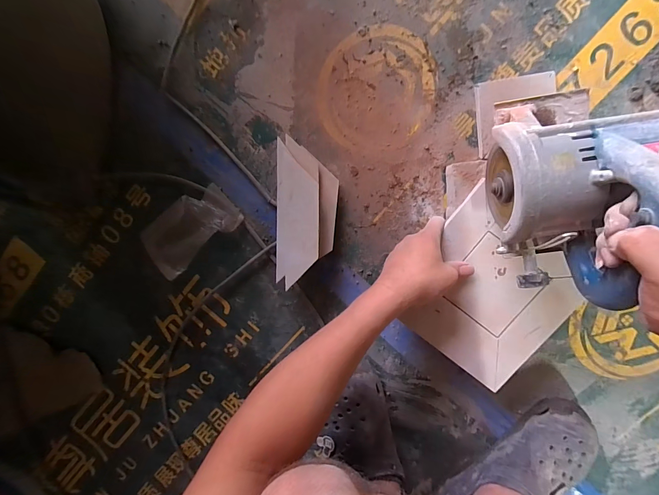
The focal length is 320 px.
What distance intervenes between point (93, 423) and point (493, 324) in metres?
0.649

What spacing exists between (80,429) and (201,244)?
15.38 inches

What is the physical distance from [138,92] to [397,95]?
37.5 centimetres

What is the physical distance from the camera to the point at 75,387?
569 mm

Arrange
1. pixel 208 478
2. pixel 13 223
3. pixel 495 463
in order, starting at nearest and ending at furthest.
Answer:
pixel 208 478, pixel 495 463, pixel 13 223

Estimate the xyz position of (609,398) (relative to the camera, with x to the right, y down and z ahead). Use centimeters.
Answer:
(41.7, 22.4, 47.9)

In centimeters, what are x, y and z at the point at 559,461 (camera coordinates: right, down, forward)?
(31.8, 29.5, 44.5)

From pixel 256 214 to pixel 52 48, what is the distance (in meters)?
0.319

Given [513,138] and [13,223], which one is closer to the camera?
[513,138]

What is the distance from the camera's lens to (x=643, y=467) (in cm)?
49.1

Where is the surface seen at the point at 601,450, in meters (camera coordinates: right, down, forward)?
(0.415, 0.310, 0.492)

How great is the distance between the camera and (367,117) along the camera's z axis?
1.493 ft

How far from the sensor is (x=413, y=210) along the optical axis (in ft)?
1.531

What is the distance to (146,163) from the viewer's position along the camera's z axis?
1.565ft

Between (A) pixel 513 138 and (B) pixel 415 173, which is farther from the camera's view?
(B) pixel 415 173

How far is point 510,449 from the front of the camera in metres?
0.460

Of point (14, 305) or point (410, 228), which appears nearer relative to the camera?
point (410, 228)

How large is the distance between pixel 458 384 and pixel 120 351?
1.914 ft

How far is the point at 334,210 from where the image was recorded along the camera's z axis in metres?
0.458

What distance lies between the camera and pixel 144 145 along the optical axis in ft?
1.561

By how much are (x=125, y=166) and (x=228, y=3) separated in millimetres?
274

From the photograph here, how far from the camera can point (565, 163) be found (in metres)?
0.281

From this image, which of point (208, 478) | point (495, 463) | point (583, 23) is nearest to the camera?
point (208, 478)
